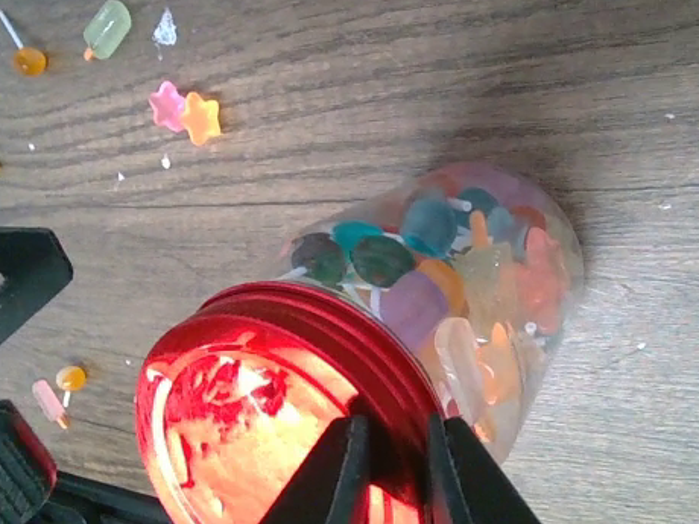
For horizontal centring in the image, the pink star @ (x=166, y=101) has to move to the right.
Compared with the jar @ (x=423, y=303), the orange star @ (x=199, y=117) is, in distance from the camera, farther.
Since the jar @ (x=423, y=303) won't move, the orange star @ (x=199, y=117) must go to the right in the image to meet it.
Left/right direction to push the lid @ (x=246, y=381) to the jar @ (x=423, y=303): right.
Judged by distance to the camera, the pink star @ (x=166, y=101) versus the jar @ (x=423, y=303) is farther.
Vertical direction in the photo, the pink star @ (x=166, y=101) to the lid @ (x=246, y=381): down.
